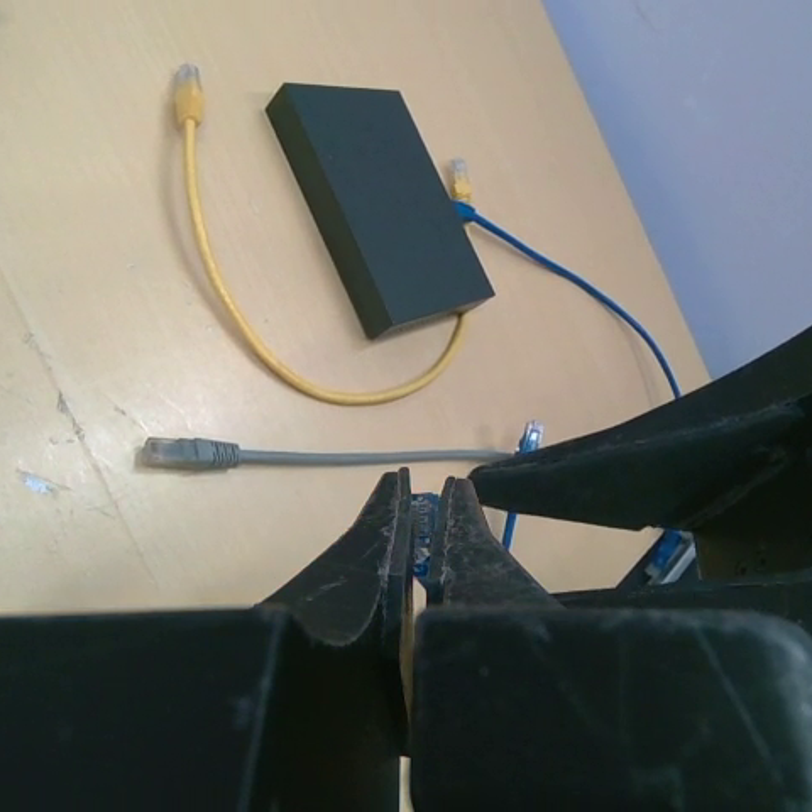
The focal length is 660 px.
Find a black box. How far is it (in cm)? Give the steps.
Location: (389, 224)
Edges: (328, 87), (431, 317)
Apparent size = √((431 - 328)² + (317 - 87)²) = 252 px
Real size ≈ 15.7 cm
Depth = focal length × real size / apparent size = 660 × 15.7 / 252 = 41.1 cm
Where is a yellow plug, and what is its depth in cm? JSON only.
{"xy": [186, 80], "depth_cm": 35.8}
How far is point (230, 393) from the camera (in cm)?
33.9
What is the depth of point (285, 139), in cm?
39.9
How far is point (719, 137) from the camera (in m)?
0.662
